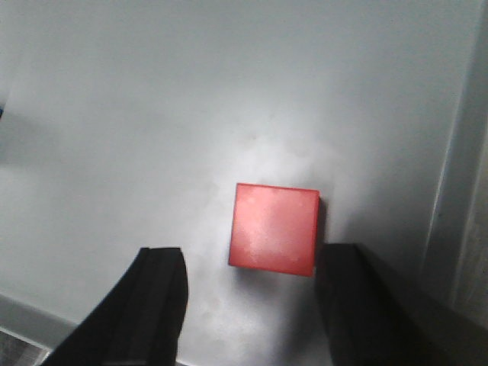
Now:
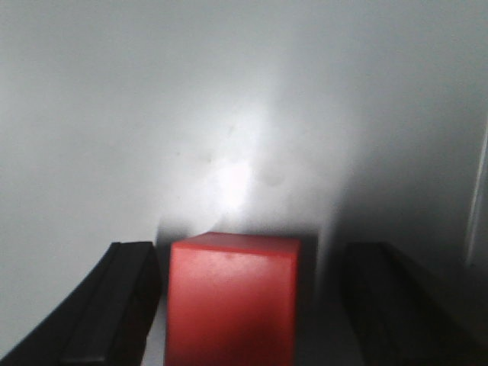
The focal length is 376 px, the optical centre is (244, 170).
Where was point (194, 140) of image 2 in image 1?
[244, 122]
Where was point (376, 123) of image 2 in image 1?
[377, 115]
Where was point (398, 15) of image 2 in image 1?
[397, 39]
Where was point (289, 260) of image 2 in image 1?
[314, 195]
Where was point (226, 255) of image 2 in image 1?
[272, 189]
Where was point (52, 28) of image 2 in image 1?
[141, 36]
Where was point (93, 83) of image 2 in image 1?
[170, 78]
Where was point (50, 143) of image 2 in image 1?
[136, 121]
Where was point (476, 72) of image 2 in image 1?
[451, 81]
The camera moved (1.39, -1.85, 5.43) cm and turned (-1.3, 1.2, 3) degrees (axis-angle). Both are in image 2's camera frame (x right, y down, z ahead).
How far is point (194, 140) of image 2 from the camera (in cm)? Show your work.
Match in image 1: (244, 122)
Lens distortion: small
Corrected for the turn = (244, 122) rotated by (1.3, -1.2, -3) degrees = (233, 114)
Disparity in x = 233 - 194 = 39 px
Pixels from centre = 233 - 244 = -11 px
Depth = (focal length * move right - pixels from centre * move ahead) / disparity = (376 * 1.39 - (-11) * 5.43) / 39 = (522.64 - (-59.73)) / 39 = 582.37 / 39 = 14.9 cm
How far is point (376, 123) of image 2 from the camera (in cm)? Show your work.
Match in image 1: (377, 115)
Lens distortion: small
Corrected for the turn = (377, 115) rotated by (1.3, -1.2, -3) degrees = (365, 100)
Disparity in y = 100 - 123 = -23 px
Pixels from centre = 100 - 170 = -70 px
Depth = (focal length * move down - pixels from centre * move ahead) / disparity = (376 * (-1.85) - (-70) * 5.43) / (-23) = (-695.6 - (-380.1)) / (-23) = -315.5 / (-23) = 13.7 cm
